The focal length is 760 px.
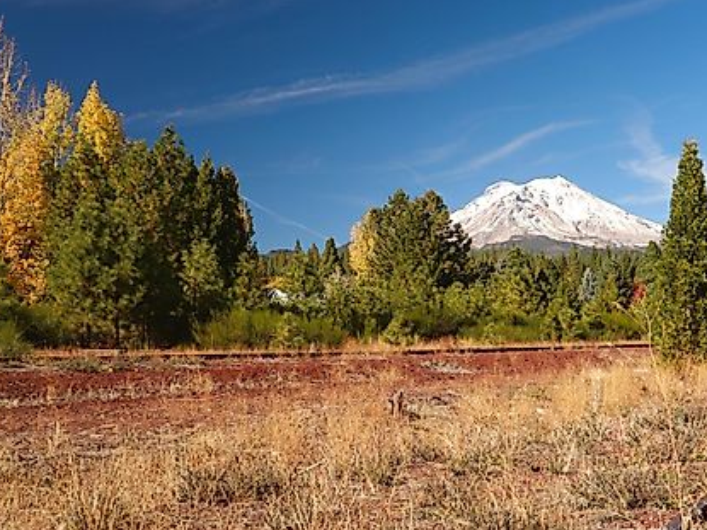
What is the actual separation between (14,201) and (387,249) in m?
35.0

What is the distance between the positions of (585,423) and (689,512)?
13.2 ft

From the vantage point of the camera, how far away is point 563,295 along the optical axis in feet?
99.0

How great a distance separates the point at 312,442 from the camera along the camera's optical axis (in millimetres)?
8245

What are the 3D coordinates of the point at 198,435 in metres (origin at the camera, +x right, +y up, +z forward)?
(-1.63, -1.85, 8.44)

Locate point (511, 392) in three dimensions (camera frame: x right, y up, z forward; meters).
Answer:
(2.74, -2.21, 12.75)

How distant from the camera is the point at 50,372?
590 inches

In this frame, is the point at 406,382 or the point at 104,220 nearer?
the point at 406,382

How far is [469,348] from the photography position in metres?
23.7

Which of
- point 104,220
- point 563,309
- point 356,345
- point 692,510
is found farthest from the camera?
point 563,309

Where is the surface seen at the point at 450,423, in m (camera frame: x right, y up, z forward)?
(1.27, -2.05, 9.65)

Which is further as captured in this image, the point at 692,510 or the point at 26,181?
the point at 26,181

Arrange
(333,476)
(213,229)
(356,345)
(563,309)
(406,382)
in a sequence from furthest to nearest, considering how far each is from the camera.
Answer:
(213,229), (563,309), (356,345), (406,382), (333,476)

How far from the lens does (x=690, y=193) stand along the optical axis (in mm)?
17489

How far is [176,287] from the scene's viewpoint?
72.0 feet

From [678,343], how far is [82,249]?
1482cm

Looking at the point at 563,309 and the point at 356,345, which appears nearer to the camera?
the point at 356,345

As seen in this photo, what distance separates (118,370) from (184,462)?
9.02 metres

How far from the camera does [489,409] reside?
10217 mm

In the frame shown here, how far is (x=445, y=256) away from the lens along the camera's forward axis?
59.4 m

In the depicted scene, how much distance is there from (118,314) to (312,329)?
230 inches

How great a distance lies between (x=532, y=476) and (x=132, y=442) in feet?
14.6

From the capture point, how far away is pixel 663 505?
572cm
